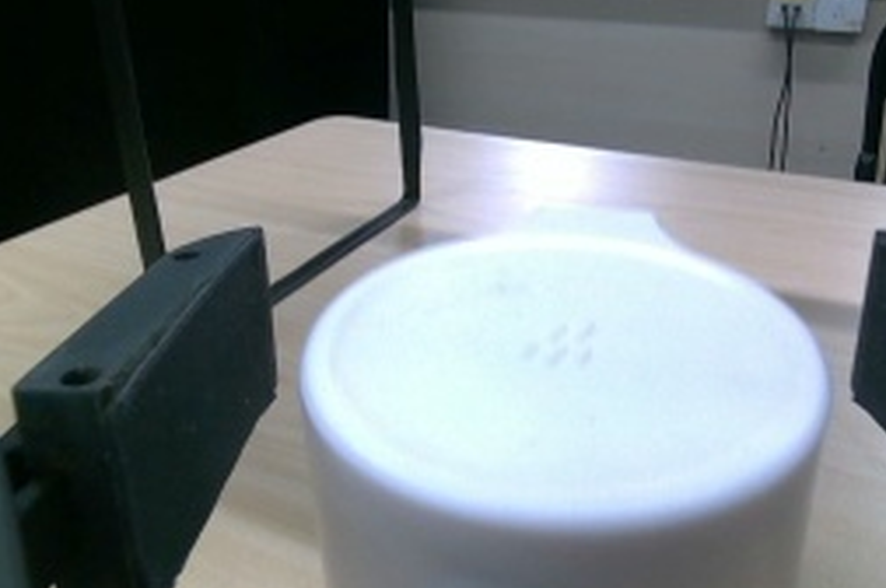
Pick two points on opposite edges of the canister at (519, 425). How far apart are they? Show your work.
True size ≈ 5.2 cm
Endpoints: (306, 425), (824, 425)
Apparent size = 824 - 306 = 518 px
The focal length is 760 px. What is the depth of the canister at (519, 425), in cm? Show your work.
Distance = focal length × true size / apparent size = 760 × 5.2 / 518 = 7.6 cm
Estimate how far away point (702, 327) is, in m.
0.090
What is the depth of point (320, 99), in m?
1.548
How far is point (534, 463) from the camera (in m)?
0.070
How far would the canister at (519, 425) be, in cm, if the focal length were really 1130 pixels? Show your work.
Distance = focal length × true size / apparent size = 1130 × 5.2 / 518 = 11.3 cm
